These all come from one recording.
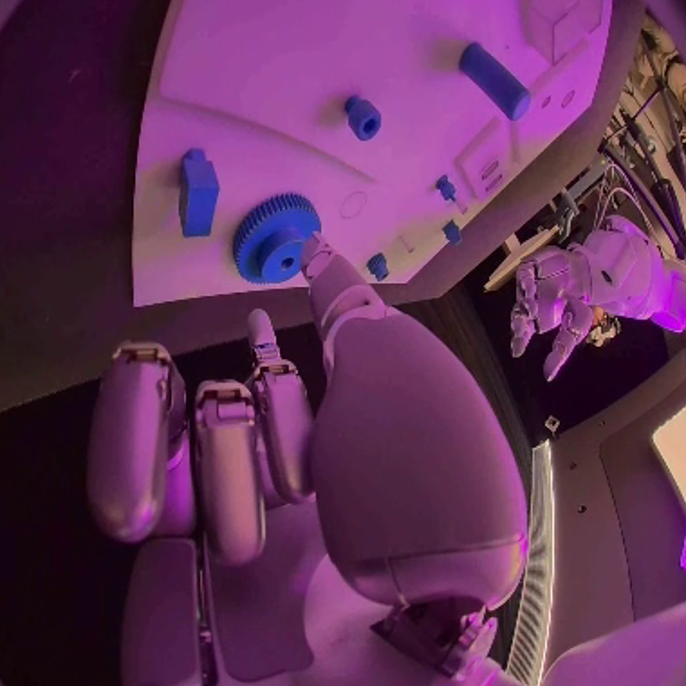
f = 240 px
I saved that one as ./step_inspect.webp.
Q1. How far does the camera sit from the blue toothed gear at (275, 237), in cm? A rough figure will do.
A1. 13 cm

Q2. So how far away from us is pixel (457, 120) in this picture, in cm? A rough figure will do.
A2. 14 cm

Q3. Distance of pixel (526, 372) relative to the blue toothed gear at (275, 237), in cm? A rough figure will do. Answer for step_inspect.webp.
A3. 285 cm

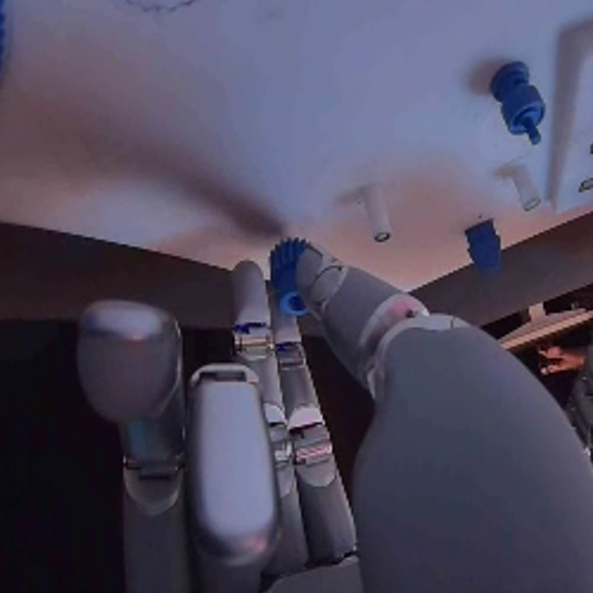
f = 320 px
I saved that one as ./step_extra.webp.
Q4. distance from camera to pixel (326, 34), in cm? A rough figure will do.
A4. 7 cm

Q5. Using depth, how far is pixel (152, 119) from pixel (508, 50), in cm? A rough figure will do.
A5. 10 cm

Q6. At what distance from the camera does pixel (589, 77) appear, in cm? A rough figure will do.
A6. 7 cm

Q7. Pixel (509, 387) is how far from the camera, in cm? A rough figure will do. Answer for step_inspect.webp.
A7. 211 cm

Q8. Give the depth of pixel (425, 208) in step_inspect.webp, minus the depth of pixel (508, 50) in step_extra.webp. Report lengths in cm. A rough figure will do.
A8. 15 cm

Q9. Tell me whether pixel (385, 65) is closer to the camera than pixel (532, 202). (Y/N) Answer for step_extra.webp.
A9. Y

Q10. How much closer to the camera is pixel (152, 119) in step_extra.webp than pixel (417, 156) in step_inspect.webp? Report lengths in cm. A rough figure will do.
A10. 7 cm

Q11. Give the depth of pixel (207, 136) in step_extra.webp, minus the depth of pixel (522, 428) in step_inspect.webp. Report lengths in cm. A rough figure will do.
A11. -188 cm

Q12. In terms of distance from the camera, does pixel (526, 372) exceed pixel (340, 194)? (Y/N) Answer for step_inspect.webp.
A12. Y

